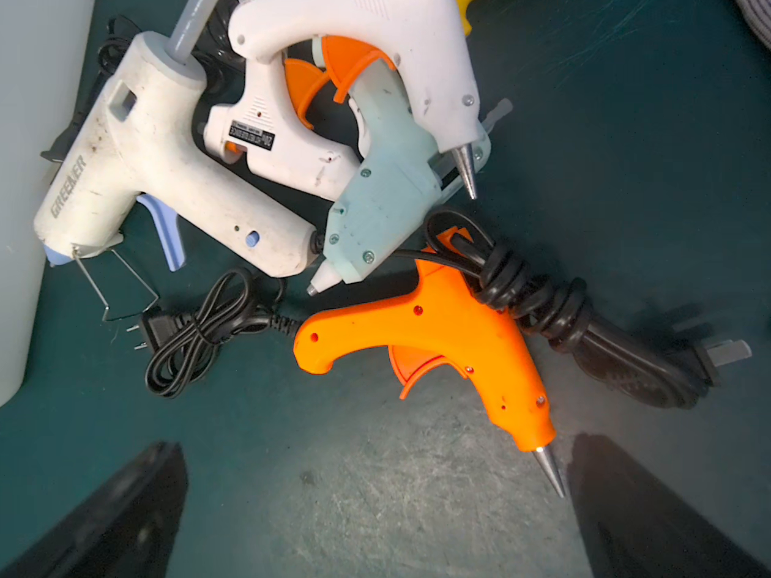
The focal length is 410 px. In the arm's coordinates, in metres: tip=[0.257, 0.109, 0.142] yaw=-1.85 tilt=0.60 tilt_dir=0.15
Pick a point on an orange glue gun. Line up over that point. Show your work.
Orange glue gun: at (437, 333)
Where the gripper would land: (437, 360)
Gap right in the image ≈ 0.001 m
Gap up in the image ≈ 0.014 m
Image right, in the arm's axes = (cos(yaw), sin(yaw)) = (cos(-1.85), sin(-1.85)) = (-0.276, -0.961)
Image up, in the arm's axes = (-sin(yaw), cos(yaw)) = (0.961, -0.276)
Move = gap right · image right + gap up · image up = 0.001 · (-0.276, -0.961) + 0.014 · (0.961, -0.276) = (0.013, -0.005) m
New position = tip + move = (0.257, 0.109) + (0.013, -0.005) = (0.270, 0.104) m
Length of the move = √(0.013² + (-0.005)²) = 0.014 m
Already lined up (within 0.02 m)? 0.014 < 0.02, so yes
